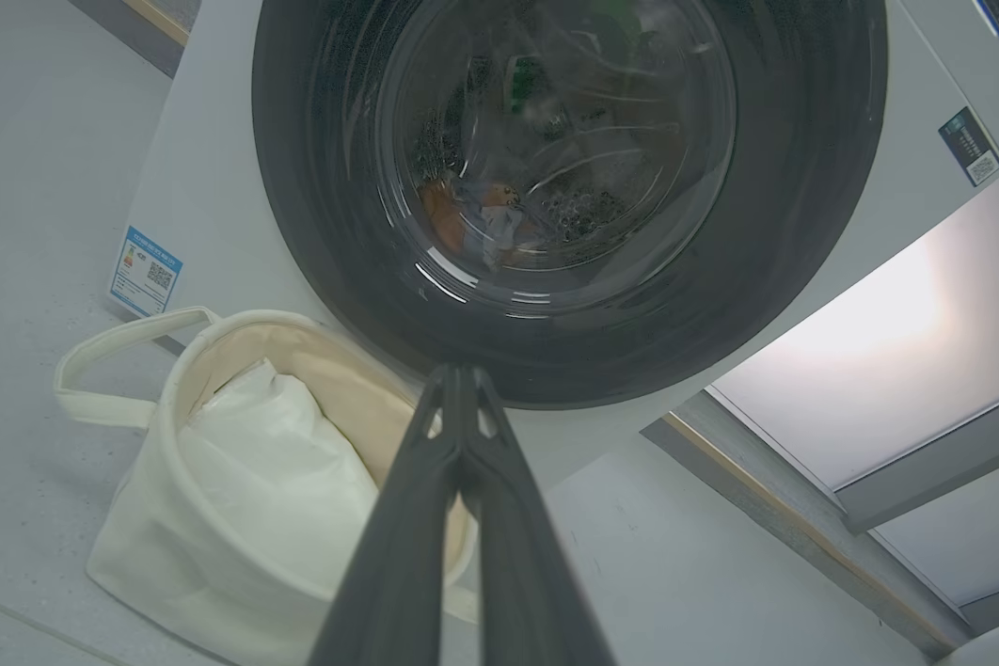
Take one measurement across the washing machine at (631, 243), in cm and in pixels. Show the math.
True size ≈ 79.6 cm
Opposite edges: (122, 243), (910, 243)
Size in the image = 910 − 122 = 788 px
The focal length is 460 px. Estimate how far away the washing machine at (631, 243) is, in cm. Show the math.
Distance = focal length × true size / size in the image = 460 × 79.6 / 788 = 46.5 cm
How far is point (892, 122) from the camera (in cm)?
34.5
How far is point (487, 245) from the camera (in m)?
0.525
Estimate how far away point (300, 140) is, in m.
0.397
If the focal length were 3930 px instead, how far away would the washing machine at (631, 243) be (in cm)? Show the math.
Distance = focal length × true size / size in the image = 3930 × 79.6 / 788 = 397.0 cm
